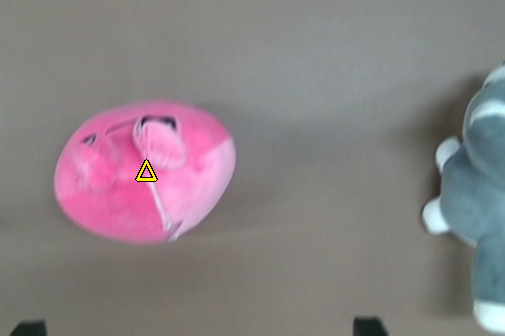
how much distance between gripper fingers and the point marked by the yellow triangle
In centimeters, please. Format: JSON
{"answer_cm": 31}
